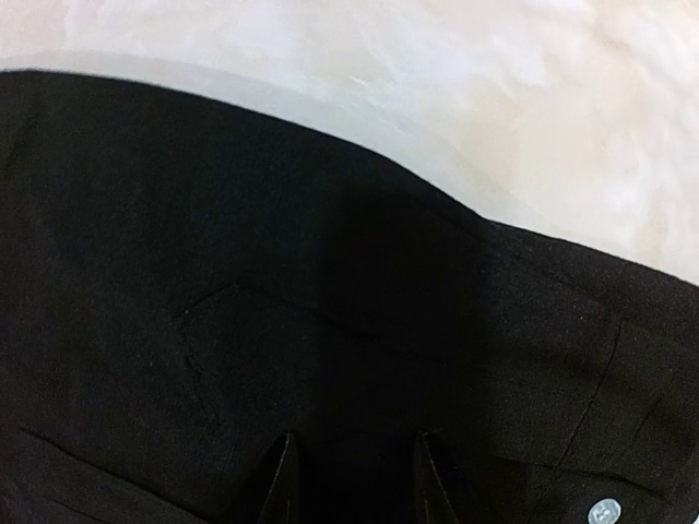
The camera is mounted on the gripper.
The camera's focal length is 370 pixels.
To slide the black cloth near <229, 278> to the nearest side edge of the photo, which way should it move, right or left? left
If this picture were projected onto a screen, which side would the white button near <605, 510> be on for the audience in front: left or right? right
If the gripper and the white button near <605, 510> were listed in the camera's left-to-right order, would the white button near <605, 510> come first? no
